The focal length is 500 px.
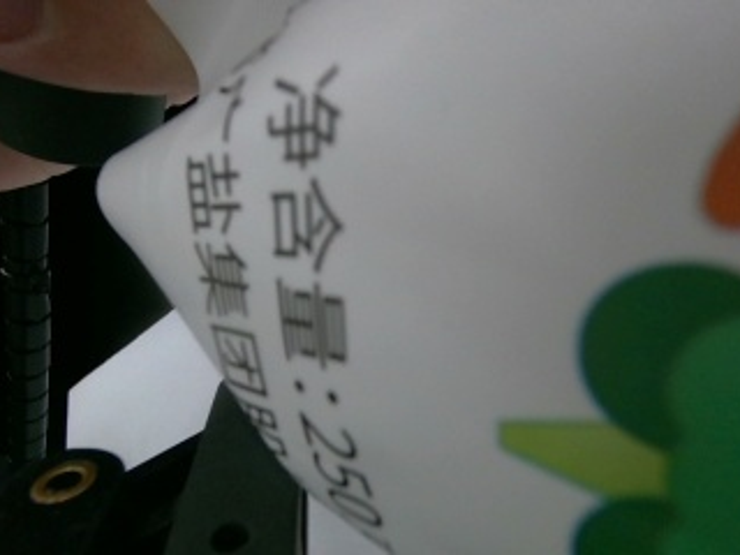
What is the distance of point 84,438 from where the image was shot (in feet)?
1.123

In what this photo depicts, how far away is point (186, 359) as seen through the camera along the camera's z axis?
1.151 feet

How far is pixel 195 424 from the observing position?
0.294 m

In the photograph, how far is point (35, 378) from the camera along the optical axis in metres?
0.146

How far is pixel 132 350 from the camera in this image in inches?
15.83

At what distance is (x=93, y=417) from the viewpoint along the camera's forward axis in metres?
0.355

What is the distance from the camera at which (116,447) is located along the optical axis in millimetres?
316

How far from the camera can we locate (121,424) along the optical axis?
332mm

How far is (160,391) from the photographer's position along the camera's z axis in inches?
13.30
